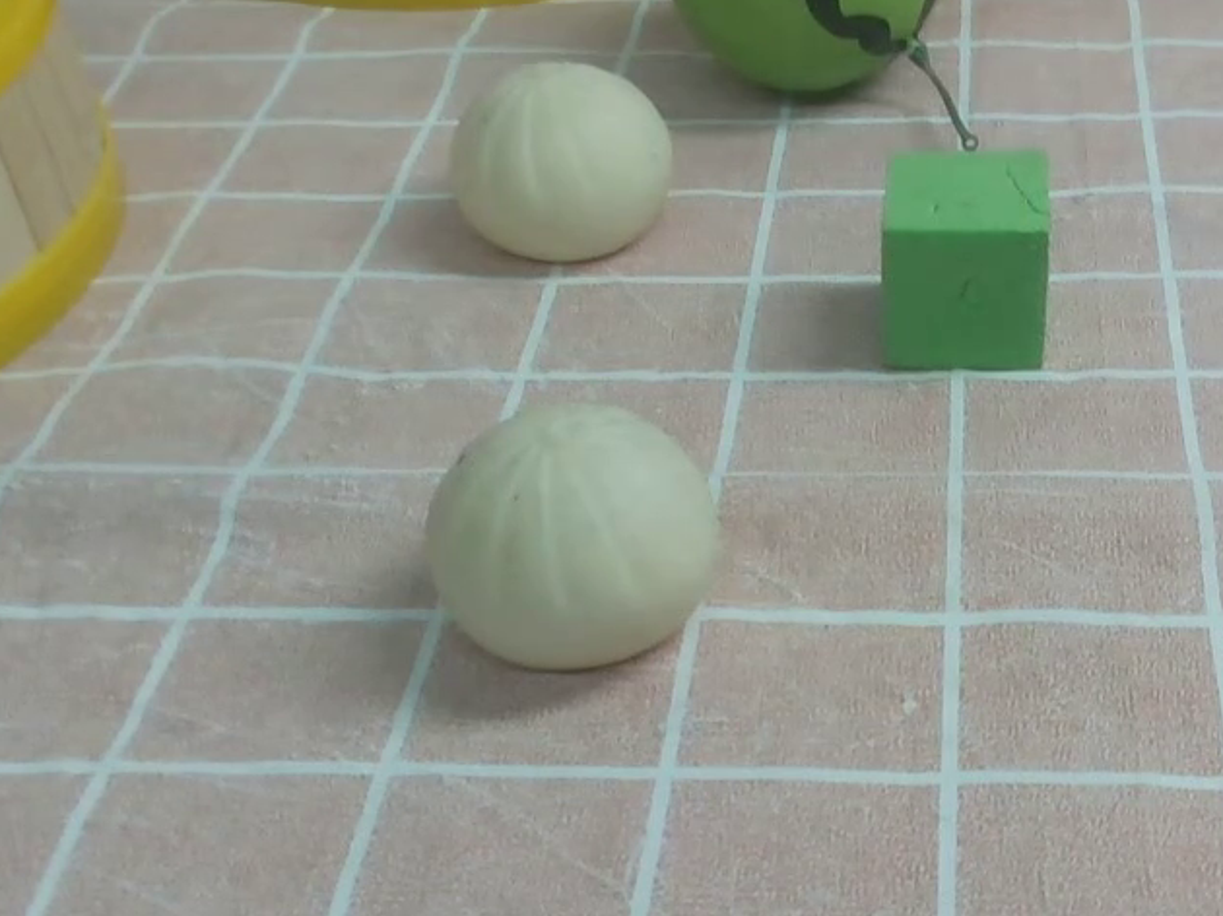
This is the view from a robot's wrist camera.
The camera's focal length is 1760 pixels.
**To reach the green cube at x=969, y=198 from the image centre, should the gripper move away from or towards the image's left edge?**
away from

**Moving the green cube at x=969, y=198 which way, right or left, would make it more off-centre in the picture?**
right

